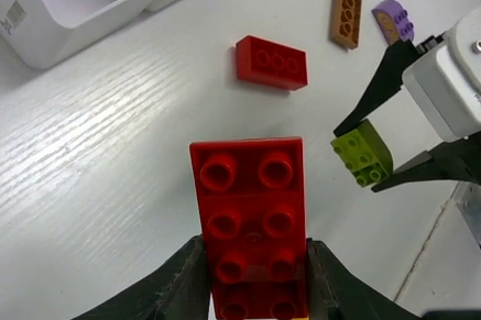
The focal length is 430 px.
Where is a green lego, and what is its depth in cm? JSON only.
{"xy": [365, 155], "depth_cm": 32.9}
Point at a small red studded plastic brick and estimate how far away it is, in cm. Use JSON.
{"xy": [268, 63], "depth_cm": 36.1}
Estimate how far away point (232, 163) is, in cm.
12.0
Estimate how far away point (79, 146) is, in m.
0.28
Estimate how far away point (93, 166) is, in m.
0.28
